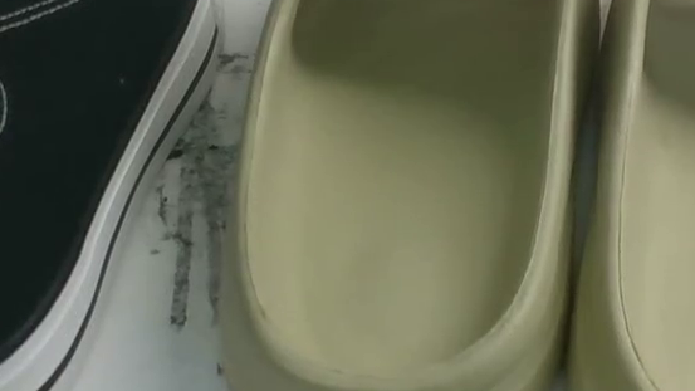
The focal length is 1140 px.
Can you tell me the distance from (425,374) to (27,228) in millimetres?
101

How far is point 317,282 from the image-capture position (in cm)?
29.1

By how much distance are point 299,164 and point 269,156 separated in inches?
0.43

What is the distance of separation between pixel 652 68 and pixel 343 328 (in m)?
0.124

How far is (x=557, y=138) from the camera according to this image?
29.5cm

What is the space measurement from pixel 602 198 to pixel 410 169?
5.8cm

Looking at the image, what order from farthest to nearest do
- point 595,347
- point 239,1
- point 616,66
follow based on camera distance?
point 239,1 → point 616,66 → point 595,347

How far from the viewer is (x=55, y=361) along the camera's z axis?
0.288m

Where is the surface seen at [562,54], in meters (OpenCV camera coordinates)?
(0.058, -0.038, 0.311)

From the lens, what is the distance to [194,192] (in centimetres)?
35.4

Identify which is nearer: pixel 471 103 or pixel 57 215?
pixel 57 215

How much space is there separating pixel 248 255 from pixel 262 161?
1.34 inches

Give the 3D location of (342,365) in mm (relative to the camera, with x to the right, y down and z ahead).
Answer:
(-1, 40, 269)

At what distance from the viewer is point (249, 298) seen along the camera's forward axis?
0.272m

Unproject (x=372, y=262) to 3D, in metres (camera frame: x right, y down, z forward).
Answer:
(0.007, 0.017, 0.298)

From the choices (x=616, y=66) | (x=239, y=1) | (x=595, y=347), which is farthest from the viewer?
(x=239, y=1)

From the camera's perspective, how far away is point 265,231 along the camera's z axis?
292 mm

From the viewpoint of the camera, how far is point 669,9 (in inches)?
13.22

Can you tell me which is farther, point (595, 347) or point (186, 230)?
point (186, 230)

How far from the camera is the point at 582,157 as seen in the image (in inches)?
12.60

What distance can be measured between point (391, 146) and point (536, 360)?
89 mm

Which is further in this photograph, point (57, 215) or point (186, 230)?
point (186, 230)

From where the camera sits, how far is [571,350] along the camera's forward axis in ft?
0.903
